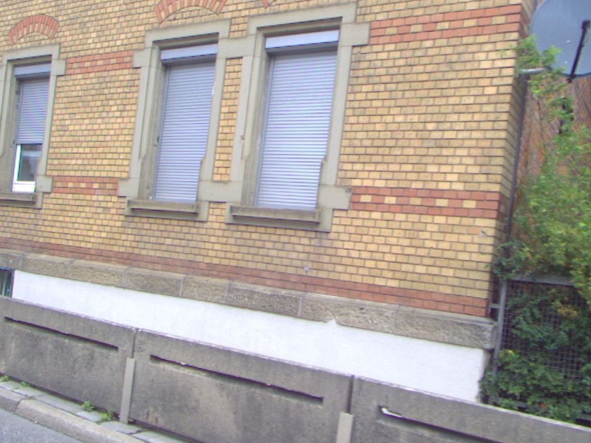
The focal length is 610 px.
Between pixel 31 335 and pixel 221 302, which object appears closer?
pixel 31 335

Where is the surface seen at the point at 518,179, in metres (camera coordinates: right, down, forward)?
(2.13, -0.38, 5.82)

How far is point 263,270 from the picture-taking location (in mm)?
6710

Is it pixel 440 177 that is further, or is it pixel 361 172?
pixel 361 172

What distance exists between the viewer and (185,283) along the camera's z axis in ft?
23.5

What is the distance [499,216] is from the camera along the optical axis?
5414mm

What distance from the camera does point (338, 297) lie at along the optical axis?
6.10 metres

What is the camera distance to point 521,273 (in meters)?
5.32

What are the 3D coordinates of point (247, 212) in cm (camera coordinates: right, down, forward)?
(-52, -9, 678)

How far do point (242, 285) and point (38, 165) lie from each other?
5354 millimetres

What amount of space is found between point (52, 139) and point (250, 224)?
12.5 feet

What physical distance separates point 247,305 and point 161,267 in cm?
148

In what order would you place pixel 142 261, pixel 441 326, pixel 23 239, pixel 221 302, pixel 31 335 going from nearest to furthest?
1. pixel 441 326
2. pixel 31 335
3. pixel 221 302
4. pixel 142 261
5. pixel 23 239

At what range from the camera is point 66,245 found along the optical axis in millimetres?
8543

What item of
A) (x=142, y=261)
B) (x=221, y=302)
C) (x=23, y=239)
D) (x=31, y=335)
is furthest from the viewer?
(x=23, y=239)

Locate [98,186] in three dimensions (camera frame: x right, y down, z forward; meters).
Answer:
(-2.63, -0.44, 8.33)

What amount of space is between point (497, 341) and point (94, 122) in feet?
19.6

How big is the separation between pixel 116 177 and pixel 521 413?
224 inches

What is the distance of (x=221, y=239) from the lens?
7.06 metres

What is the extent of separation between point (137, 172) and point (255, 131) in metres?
1.82

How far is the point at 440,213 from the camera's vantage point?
5.68 metres

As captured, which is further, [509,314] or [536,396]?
[509,314]

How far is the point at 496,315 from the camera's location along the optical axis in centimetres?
559
